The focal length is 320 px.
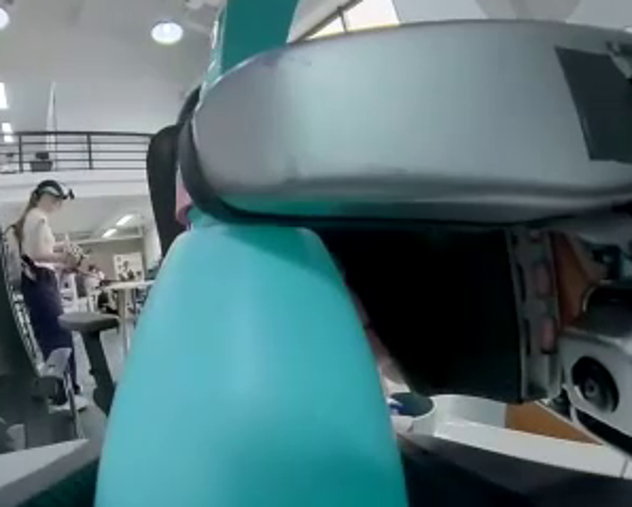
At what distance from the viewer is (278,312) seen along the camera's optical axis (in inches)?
3.02

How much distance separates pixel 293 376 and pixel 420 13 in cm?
467.4

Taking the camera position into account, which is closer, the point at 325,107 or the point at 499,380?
the point at 325,107

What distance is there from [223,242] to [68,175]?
20.308ft

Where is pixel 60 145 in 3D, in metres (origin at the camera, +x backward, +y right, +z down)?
(-4.474, -4.454, -2.093)

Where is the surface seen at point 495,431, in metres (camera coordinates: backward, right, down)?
(-0.482, 0.317, 0.291)

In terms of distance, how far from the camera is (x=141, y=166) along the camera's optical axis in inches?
215.26

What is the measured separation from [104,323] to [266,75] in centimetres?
69.8

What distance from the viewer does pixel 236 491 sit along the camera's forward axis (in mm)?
54

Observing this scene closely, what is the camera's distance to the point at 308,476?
59 millimetres

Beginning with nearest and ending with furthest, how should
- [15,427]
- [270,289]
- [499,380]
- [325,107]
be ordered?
[325,107] → [270,289] → [499,380] → [15,427]

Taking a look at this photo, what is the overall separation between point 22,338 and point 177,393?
519mm

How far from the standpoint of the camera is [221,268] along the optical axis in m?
0.082

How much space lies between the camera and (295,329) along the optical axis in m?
0.076

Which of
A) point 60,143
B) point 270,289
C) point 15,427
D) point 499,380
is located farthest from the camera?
point 60,143

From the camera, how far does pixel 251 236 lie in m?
0.088

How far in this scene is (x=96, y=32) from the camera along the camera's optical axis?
4.211m

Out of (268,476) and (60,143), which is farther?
(60,143)

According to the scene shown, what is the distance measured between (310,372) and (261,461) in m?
0.023

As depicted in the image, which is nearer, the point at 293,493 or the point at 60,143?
the point at 293,493

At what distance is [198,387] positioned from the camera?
0.065 metres

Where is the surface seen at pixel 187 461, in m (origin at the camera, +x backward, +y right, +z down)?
(-0.057, -0.026, 0.045)

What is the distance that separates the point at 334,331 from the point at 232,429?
3.5 cm
